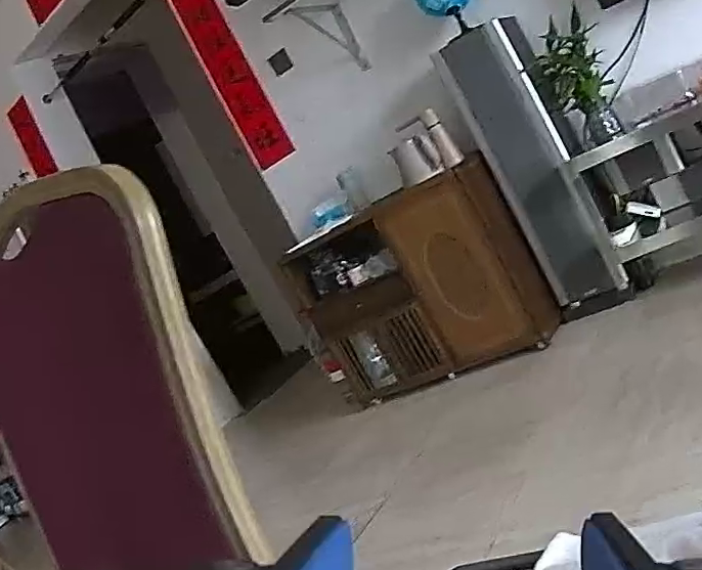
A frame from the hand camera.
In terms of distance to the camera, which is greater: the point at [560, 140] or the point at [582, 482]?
the point at [560, 140]
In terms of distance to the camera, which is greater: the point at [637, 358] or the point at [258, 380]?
the point at [258, 380]
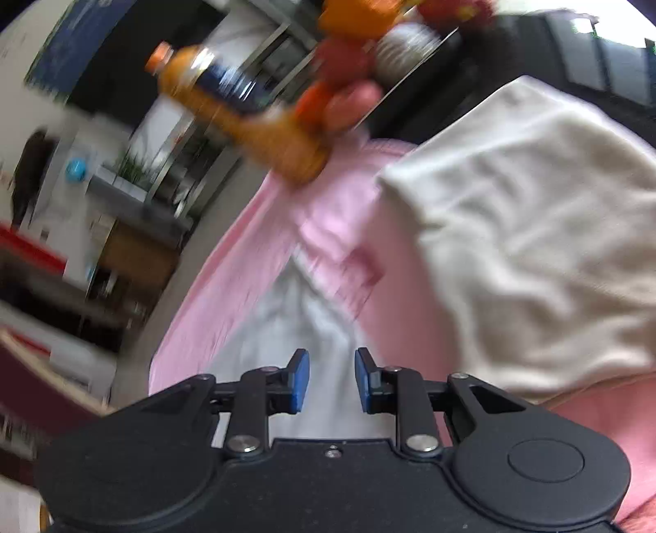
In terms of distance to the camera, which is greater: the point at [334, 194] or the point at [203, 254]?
the point at [203, 254]
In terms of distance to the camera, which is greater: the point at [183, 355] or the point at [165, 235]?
the point at [165, 235]
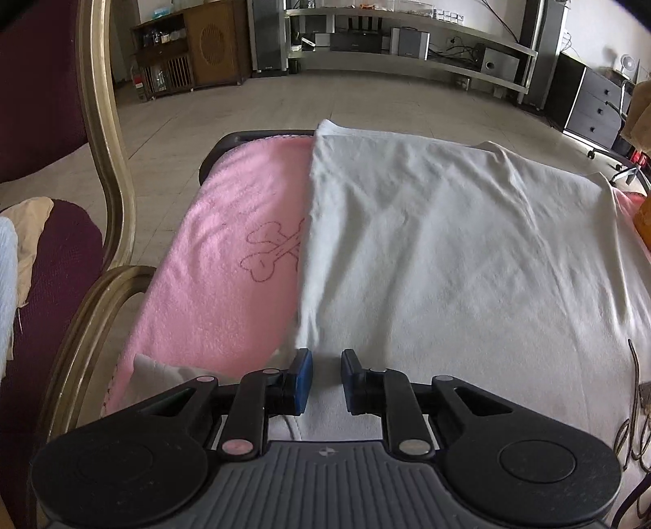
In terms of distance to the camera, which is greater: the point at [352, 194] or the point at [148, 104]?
the point at [148, 104]
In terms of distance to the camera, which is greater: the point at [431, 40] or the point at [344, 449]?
the point at [431, 40]
